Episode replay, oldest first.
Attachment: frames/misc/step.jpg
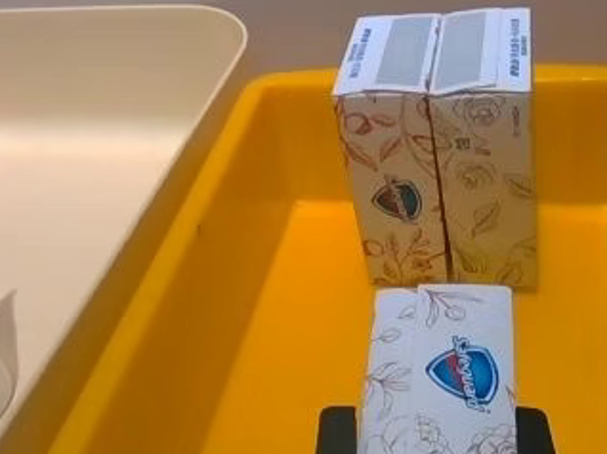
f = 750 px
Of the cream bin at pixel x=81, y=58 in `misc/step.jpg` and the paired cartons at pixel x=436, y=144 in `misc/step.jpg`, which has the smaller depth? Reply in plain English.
Weighing the cream bin at pixel x=81, y=58 in `misc/step.jpg` against the paired cartons at pixel x=436, y=144 in `misc/step.jpg` for camera distance, the nearer is the paired cartons.
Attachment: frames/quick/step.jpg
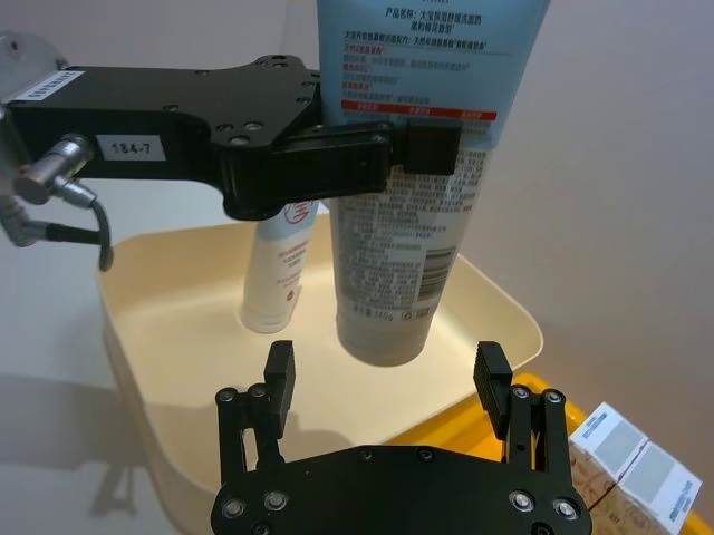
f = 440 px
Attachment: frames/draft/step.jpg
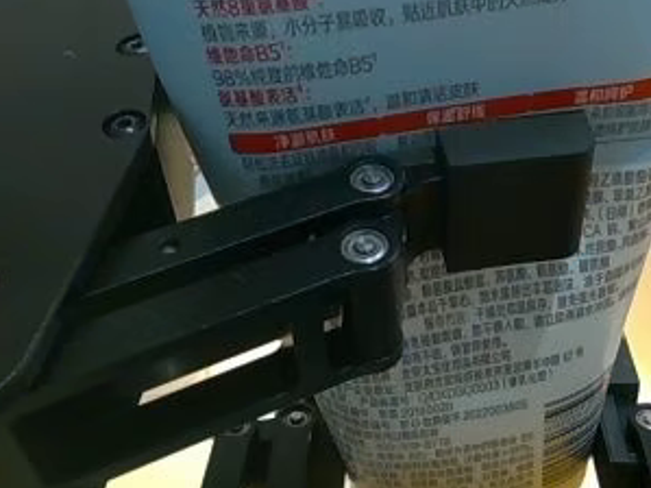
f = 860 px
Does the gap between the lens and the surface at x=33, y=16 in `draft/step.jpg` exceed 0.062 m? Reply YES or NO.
YES
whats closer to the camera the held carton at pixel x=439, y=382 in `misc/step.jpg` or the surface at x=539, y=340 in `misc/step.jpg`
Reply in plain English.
From the camera's viewpoint, the closer of the held carton at pixel x=439, y=382 in `misc/step.jpg` and the surface at x=539, y=340 in `misc/step.jpg` is the held carton at pixel x=439, y=382 in `misc/step.jpg`.
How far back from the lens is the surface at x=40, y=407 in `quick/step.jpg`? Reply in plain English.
The surface at x=40, y=407 in `quick/step.jpg` appears at a camera distance of 0.31 m.
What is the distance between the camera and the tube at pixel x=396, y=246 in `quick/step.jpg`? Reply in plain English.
The distance from the camera to the tube at pixel x=396, y=246 in `quick/step.jpg` is 0.17 m.
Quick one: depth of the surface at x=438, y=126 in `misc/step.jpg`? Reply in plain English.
The depth of the surface at x=438, y=126 in `misc/step.jpg` is 0.27 m.
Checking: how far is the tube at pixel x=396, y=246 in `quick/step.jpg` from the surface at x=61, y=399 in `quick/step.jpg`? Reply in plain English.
From the tube at pixel x=396, y=246 in `quick/step.jpg` to the surface at x=61, y=399 in `quick/step.jpg` it is 0.30 m.
